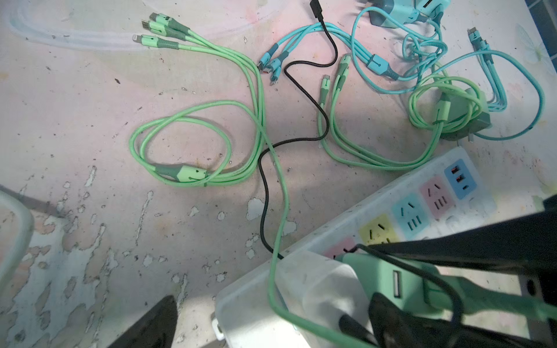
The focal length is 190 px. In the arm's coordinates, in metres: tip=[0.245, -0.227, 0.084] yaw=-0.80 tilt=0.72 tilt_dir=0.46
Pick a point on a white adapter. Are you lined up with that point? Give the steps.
White adapter: at (316, 289)
Spot straight below the gripper: (250, 280)
Error right in the image ≈ 0.020 m
Error up in the image ≈ 0.007 m, after correcting for the viewing angle (in raw pixels, the point is below the landing spot)
Image right, in the arm's axes = (cos(yaw), sin(yaw)) = (cos(-0.80), sin(-0.80)) = (0.697, -0.717)
Image up, in the arm's axes = (-sin(yaw), cos(yaw)) = (0.717, 0.697)
Move = error right · image right + error up · image up = 0.020 · (0.697, -0.717) + 0.007 · (0.717, 0.697) = (0.019, -0.009) m
Goal = tip + move = (0.245, -0.227) + (0.019, -0.009) = (0.264, -0.236) m
Length of the move = √(0.019² + (-0.009)²) = 0.021 m
Lined up (within 0.02 m)? 0.021 ≥ 0.02, so no
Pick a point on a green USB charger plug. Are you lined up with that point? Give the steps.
Green USB charger plug: at (389, 280)
Spot straight below the gripper: (250, 280)
Error right in the image ≈ 0.054 m
Error up in the image ≈ 0.011 m
Image right, in the arm's axes = (cos(yaw), sin(yaw)) = (cos(-0.80), sin(-0.80)) = (0.697, -0.717)
Image up, in the arm's axes = (-sin(yaw), cos(yaw)) = (0.717, 0.697)
Move = error right · image right + error up · image up = 0.054 · (0.697, -0.717) + 0.011 · (0.717, 0.697) = (0.046, -0.031) m
Goal = tip + move = (0.245, -0.227) + (0.046, -0.031) = (0.291, -0.258) m
Length of the move = √(0.046² + (-0.031)²) = 0.055 m
Lined up (within 0.02 m)? 0.055 ≥ 0.02, so no
